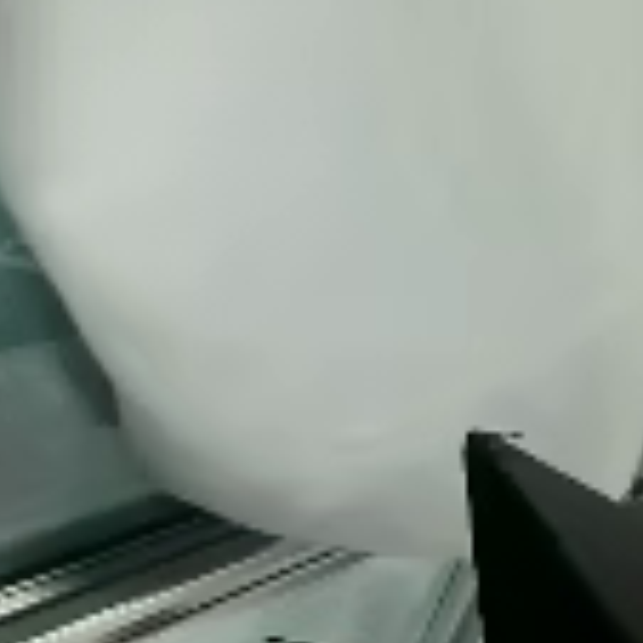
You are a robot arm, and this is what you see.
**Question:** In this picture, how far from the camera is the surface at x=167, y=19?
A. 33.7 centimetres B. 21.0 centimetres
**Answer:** B.

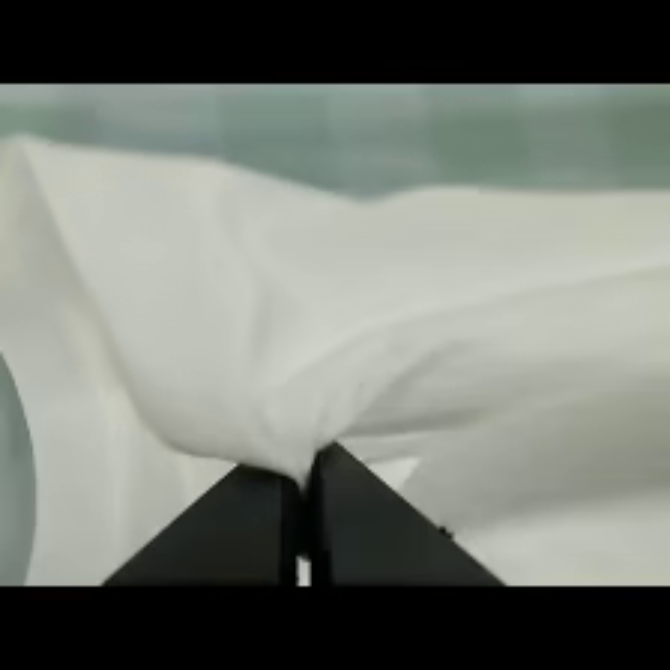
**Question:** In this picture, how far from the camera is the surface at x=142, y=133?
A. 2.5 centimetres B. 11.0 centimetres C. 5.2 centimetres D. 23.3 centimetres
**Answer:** D.

